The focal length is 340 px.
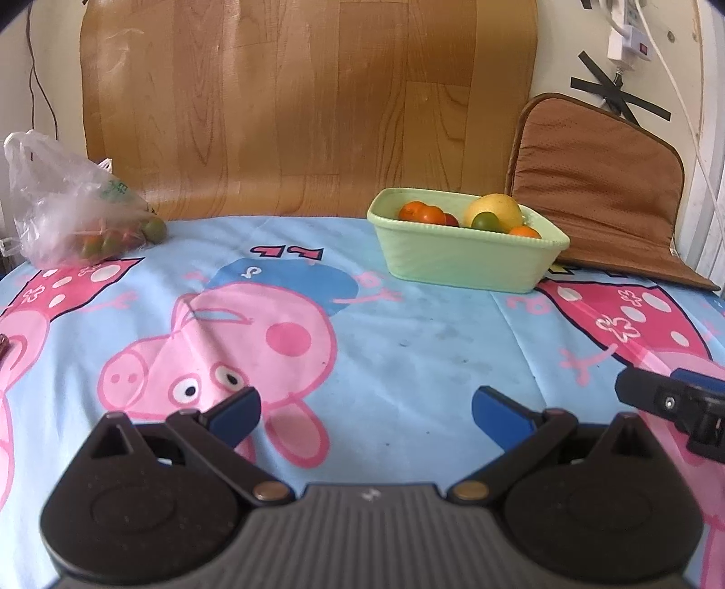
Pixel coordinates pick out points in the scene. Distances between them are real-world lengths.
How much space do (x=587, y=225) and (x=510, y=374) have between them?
15.86 inches

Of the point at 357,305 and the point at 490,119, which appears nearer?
the point at 357,305

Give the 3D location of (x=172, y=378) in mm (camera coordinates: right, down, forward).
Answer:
(-116, 39, 170)

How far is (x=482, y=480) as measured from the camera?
0.060 metres

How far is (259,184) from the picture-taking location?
1.537ft

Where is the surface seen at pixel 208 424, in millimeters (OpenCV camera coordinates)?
(-51, 35, 94)

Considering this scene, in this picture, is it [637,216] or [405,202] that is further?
[637,216]

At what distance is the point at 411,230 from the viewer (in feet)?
0.789

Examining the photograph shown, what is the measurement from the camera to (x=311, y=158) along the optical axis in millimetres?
447

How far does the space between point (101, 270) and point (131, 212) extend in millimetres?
93

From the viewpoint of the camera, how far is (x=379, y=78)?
1.212 ft

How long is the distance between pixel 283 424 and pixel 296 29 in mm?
472

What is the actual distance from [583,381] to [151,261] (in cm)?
39.7

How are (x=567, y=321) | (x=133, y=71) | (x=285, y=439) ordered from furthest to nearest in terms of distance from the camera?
(x=133, y=71) > (x=567, y=321) > (x=285, y=439)

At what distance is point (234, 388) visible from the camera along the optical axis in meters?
0.165

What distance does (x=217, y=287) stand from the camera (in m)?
0.256

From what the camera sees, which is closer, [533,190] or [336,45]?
[336,45]

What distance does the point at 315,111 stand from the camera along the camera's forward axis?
1.321ft

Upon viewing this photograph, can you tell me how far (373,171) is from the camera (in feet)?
1.500

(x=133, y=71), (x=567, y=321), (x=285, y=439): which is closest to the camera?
(x=285, y=439)

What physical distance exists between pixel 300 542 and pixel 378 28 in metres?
0.492

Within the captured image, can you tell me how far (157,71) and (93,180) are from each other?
0.219 m

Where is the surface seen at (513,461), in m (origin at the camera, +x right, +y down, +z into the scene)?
(0.033, 0.034, 0.068)
